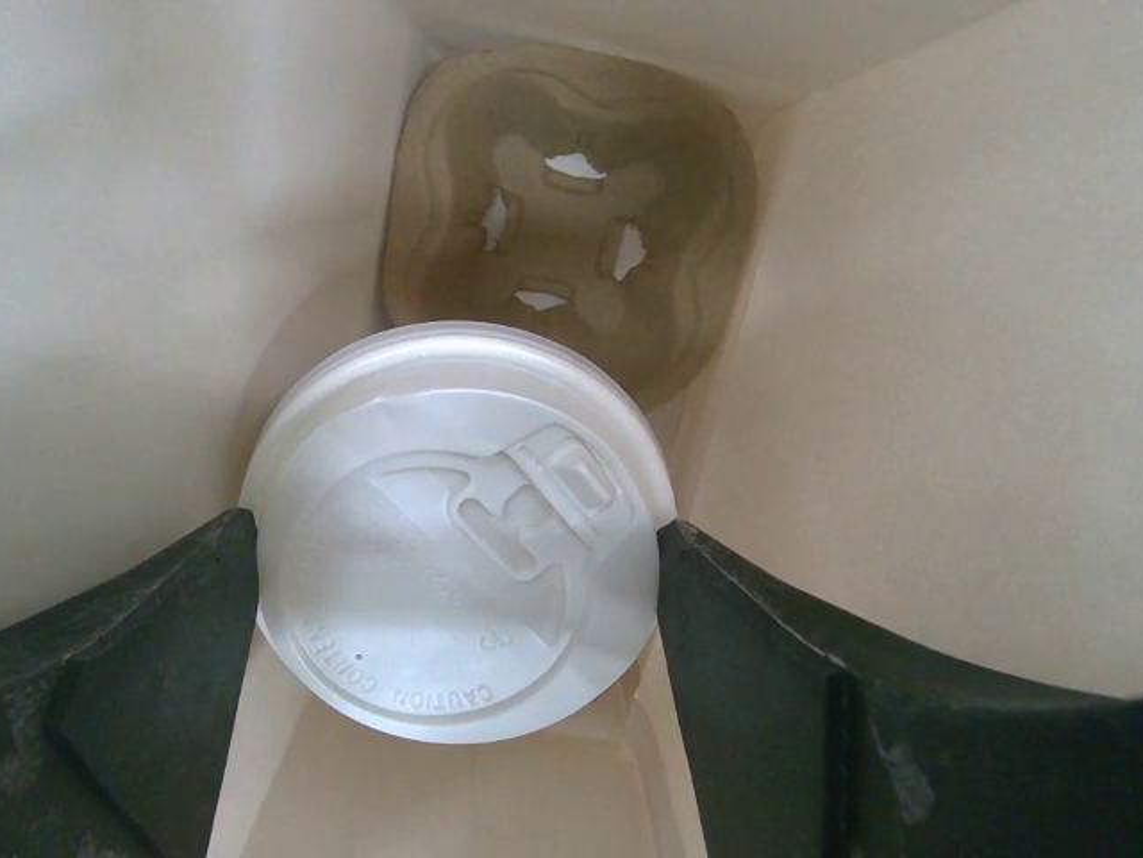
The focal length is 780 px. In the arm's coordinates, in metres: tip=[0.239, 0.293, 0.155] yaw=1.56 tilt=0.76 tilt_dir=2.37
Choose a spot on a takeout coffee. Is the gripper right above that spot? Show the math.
Takeout coffee: at (458, 528)
Spot straight below the gripper: (457, 532)
Error right in the picture: about -0.004 m
Error up in the picture: about 0.005 m
Picture right, in the arm's axes = (cos(yaw), sin(yaw)) = (cos(1.56), sin(1.56)) = (0.011, 1.000)
Picture up, in the arm's axes = (-sin(yaw), cos(yaw)) = (-1.000, 0.011)
Move = error right * picture right + error up * picture up = -0.004 * (0.011, 1.000) + 0.005 * (-1.000, 0.011) = (-0.005, -0.004) m
Target = tip + move = (0.239, 0.293) + (-0.005, -0.004) = (0.234, 0.289) m
Distance to move = sqrt((-0.005)^2 + (-0.004)^2) = 0.006 m
Lined up (within 0.02 m)? 0.006 < 0.02, so yes
